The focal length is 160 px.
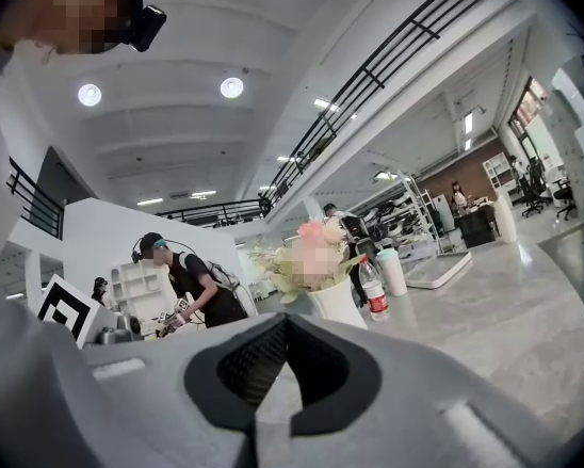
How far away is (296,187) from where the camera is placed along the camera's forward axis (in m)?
4.102

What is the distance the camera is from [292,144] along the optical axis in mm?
6572

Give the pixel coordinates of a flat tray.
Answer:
(441, 270)

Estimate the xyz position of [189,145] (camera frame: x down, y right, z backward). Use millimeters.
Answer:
(-3420, -3914, -5082)

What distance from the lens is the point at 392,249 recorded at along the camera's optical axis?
2.034ft

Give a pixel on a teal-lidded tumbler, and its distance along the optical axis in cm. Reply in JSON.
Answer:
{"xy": [391, 270], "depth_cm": 59.0}

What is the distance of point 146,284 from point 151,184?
5954mm

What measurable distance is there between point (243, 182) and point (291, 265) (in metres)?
8.073

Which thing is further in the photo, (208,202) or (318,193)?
(208,202)

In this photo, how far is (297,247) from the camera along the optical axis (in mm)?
251

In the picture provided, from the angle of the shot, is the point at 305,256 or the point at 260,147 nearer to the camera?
the point at 305,256

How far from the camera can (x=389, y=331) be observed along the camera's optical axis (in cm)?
39.8

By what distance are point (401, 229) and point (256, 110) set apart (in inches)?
228.44

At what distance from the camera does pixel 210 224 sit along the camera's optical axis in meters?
5.703

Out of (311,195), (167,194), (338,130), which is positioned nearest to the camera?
(338,130)

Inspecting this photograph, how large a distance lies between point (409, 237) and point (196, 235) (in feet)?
14.040

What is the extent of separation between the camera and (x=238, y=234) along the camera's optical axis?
5.003m

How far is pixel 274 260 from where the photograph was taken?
0.275 m

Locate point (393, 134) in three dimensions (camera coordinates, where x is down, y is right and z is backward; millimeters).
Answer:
(-1964, 2037, -2639)
